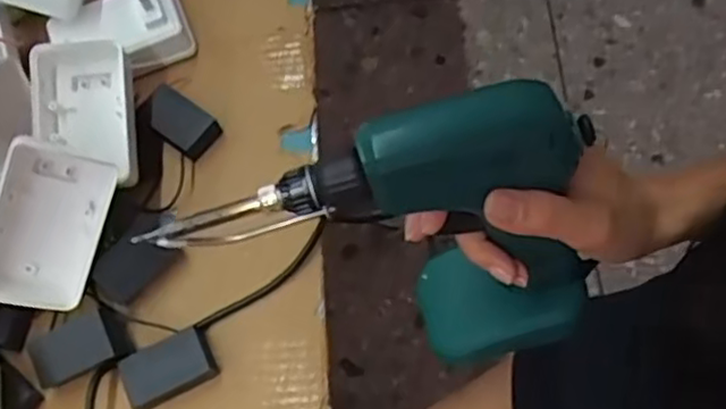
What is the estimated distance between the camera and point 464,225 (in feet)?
1.147

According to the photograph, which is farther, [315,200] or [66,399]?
[66,399]

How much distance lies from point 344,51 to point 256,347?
99.6 centimetres

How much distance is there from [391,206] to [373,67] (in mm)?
1050

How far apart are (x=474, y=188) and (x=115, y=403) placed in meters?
0.238

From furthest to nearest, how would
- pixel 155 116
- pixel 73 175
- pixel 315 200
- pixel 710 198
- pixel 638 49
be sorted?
1. pixel 638 49
2. pixel 155 116
3. pixel 73 175
4. pixel 710 198
5. pixel 315 200

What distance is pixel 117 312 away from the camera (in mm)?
427

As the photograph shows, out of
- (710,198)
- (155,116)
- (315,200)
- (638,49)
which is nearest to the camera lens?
(315,200)

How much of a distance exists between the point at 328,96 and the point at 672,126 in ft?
1.864

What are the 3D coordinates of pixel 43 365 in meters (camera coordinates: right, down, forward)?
(-0.179, 0.090, 0.411)

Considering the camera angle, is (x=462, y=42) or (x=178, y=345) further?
(x=462, y=42)

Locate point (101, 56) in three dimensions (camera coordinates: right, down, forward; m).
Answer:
(-0.160, -0.090, 0.449)

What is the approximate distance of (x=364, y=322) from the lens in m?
1.139

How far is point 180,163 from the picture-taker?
465 millimetres

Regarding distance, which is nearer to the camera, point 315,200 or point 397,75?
point 315,200

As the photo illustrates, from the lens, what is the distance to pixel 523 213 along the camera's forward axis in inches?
12.45

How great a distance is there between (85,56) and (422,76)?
888 millimetres

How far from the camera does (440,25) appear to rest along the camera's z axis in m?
1.291

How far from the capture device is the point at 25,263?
41.7cm

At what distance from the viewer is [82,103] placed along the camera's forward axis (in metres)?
0.454

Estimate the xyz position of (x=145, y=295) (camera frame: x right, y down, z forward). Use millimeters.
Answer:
(-129, 54, 438)

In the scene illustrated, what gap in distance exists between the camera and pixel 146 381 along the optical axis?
40.3cm

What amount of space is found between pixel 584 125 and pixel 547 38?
99.6 centimetres
